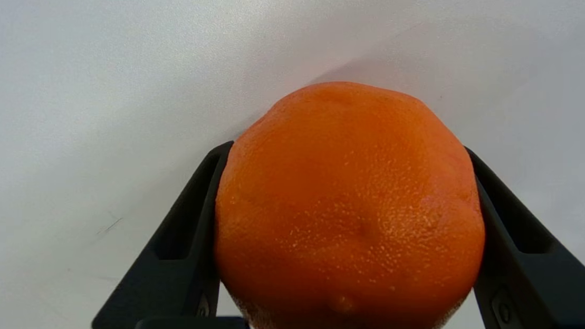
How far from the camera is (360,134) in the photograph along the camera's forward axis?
0.245ft

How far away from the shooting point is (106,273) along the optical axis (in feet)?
0.582

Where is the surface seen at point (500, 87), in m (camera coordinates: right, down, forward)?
(0.076, -0.028, 0.120)

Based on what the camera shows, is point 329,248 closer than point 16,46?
Yes

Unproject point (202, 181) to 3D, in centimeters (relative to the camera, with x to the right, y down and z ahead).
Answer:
(-2.6, 0.5, 10.2)

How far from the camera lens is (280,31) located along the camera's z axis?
120 millimetres

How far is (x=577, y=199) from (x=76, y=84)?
0.685ft

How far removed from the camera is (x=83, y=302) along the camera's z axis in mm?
188

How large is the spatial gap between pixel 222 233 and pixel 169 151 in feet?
0.253

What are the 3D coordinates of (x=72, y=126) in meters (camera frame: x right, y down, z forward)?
(-0.090, -0.016, 0.144)

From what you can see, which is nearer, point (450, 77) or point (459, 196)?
point (459, 196)

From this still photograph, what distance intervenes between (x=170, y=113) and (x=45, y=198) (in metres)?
0.077

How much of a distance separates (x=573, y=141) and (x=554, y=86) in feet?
0.082

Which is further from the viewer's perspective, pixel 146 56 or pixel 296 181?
pixel 146 56

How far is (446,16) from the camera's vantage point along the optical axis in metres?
0.112

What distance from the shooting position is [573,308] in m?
0.060

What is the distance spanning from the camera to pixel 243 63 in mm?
126

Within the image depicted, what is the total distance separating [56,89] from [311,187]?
0.402 feet

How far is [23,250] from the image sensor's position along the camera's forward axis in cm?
17.6

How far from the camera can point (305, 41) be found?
0.121 meters

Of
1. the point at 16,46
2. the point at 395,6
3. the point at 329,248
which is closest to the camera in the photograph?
the point at 329,248

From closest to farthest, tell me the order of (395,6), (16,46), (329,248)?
(329,248), (395,6), (16,46)

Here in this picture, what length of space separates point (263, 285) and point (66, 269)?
0.154 metres
